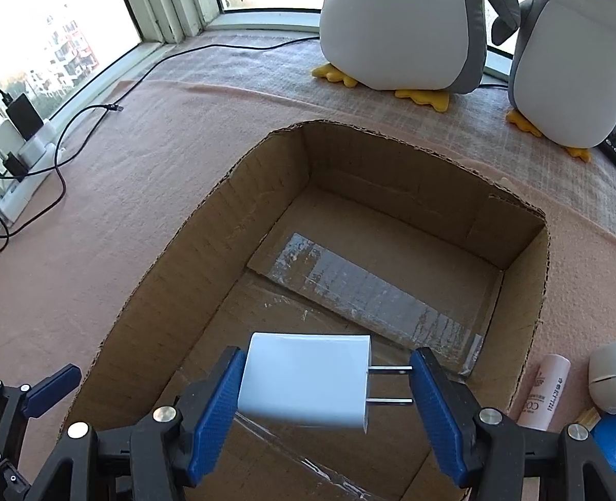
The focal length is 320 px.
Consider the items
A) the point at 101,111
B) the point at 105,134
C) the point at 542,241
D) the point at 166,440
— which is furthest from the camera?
the point at 101,111

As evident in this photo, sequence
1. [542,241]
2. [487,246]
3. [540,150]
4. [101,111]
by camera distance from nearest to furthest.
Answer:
[542,241]
[487,246]
[540,150]
[101,111]

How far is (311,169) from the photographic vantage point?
226 millimetres

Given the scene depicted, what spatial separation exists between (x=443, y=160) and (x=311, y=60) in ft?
0.927

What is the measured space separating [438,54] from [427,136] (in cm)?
8.5

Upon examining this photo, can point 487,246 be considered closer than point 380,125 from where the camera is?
Yes

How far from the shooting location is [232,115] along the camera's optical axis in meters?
0.304

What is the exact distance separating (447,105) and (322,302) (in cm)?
23.7

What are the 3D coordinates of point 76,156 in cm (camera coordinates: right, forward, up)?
(-31.5, 33.4, 13.1)

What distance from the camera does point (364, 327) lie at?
17.8cm

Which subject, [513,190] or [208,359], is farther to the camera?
[513,190]

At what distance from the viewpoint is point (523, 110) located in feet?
0.791

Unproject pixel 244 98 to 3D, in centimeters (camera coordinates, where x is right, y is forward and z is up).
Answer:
(-7.2, 31.7, 16.7)

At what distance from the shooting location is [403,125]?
0.268 m

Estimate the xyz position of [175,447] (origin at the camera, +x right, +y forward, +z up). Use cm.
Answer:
(-3.4, 6.4, -4.9)

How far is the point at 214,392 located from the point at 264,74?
14.42 inches

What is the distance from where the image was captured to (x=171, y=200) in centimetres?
25.7

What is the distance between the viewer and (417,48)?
0.780 ft

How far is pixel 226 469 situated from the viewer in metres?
0.146

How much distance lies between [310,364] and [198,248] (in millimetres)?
100

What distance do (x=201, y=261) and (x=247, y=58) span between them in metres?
0.341

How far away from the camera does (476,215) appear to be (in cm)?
16.4
